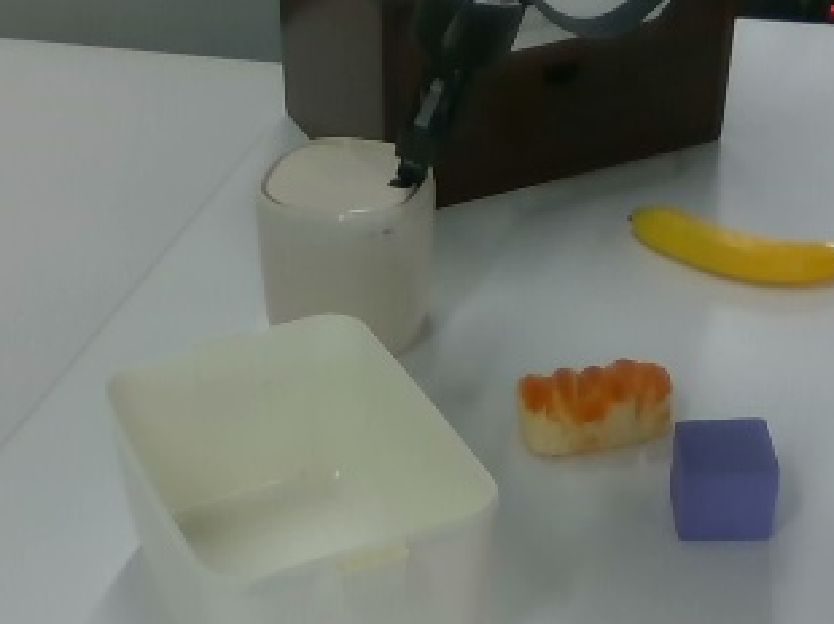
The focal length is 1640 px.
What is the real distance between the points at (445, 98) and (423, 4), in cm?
6.7
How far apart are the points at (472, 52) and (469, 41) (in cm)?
0.9
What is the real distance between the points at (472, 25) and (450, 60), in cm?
3.2
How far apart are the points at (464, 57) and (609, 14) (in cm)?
18.5
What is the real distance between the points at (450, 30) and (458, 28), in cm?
0.7
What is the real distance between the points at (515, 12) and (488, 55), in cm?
3.5
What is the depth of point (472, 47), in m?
1.13
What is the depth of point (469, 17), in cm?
111.4
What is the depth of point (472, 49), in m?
1.13
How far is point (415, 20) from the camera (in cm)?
114.7
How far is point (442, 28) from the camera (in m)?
1.12
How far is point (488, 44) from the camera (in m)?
1.13
